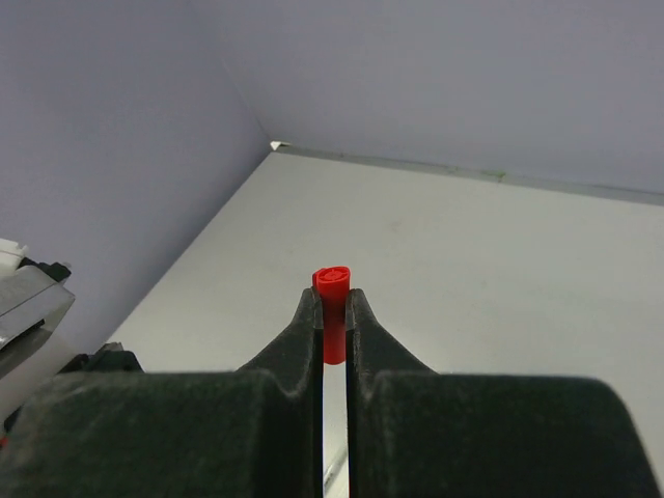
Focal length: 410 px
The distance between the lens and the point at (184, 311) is 67.4 centimetres.
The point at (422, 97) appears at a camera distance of 58.7 centimetres.
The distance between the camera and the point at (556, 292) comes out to 47.1 centimetres.
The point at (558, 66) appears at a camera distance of 44.8 centimetres.
